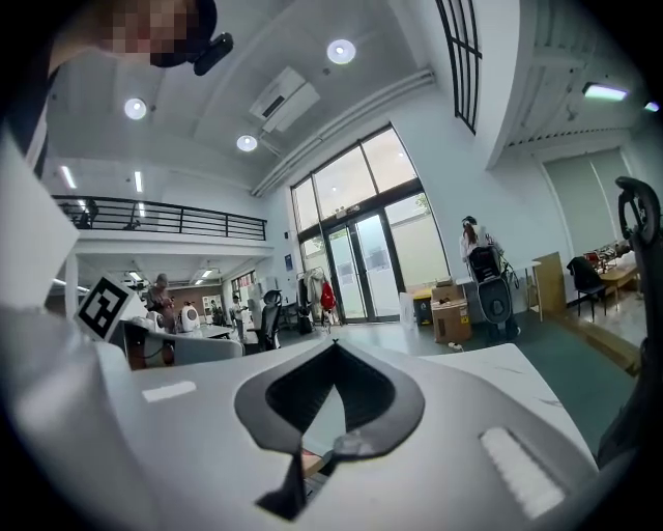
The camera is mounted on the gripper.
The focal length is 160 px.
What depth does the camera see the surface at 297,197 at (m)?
4.84 metres.
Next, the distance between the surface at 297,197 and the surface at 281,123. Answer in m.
2.24 metres.
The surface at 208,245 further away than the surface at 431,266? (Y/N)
Y.
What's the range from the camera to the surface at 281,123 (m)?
3.05 metres.
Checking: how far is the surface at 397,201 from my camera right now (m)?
3.02 metres.
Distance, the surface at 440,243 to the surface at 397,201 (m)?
1.22 metres.
